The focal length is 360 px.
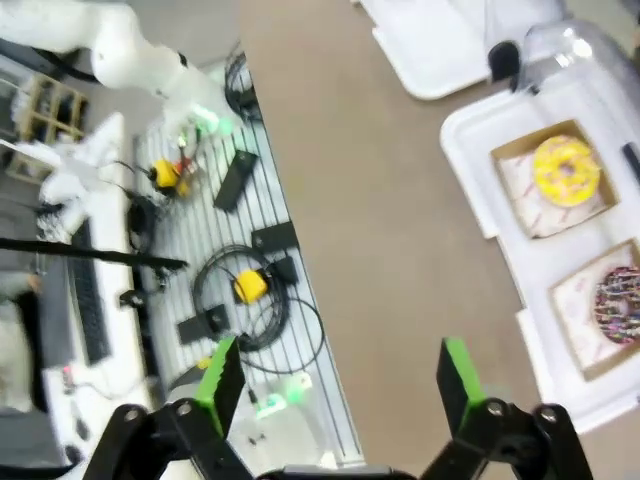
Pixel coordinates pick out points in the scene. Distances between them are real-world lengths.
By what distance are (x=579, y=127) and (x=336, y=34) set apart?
0.45 metres

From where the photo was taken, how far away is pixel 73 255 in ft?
1.60

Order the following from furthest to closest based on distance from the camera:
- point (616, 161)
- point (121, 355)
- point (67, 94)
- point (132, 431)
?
point (67, 94) > point (121, 355) > point (616, 161) > point (132, 431)

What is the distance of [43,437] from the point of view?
983 mm

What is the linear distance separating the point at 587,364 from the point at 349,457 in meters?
0.46

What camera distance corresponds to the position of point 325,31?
60.7 centimetres

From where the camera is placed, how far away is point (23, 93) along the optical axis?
2054 millimetres

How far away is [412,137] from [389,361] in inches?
12.61

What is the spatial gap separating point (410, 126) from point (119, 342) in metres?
0.82

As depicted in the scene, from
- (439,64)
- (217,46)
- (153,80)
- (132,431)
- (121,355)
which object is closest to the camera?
(132,431)

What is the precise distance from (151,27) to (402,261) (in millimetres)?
3174

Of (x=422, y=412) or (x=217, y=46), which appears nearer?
(x=422, y=412)

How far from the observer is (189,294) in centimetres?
81.4

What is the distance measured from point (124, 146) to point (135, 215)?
10.12 inches

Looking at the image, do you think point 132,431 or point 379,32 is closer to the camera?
point 132,431

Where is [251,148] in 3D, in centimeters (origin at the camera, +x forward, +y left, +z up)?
(81.0, 16.1, 23.0)

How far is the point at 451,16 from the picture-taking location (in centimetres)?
50.1

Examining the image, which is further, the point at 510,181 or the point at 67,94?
the point at 67,94

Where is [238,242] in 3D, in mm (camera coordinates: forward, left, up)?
(781, 180, 11)

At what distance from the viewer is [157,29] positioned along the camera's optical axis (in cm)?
241.6

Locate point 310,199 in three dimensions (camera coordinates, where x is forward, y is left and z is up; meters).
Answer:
(0.557, 0.016, 0.074)

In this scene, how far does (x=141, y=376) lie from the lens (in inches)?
29.57

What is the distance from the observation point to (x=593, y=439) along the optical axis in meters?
0.33
